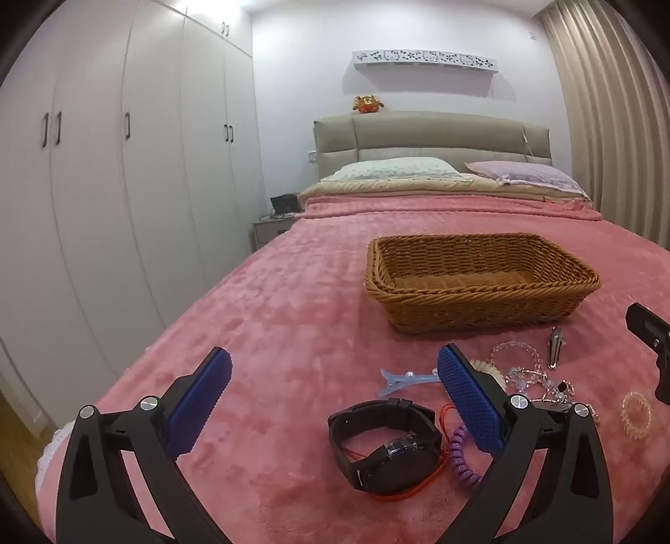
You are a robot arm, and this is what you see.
Question: From where this photo was taken, how far away is point column 297, row 291? Give it in cm.
Answer: 38.0

Question: Which sits closer to the camera, point column 186, row 399 or point column 478, row 160, in this frame?
Answer: point column 186, row 399

Question: Of point column 479, row 149 and point column 273, row 132, which sits deeper in the scene?
Answer: point column 273, row 132

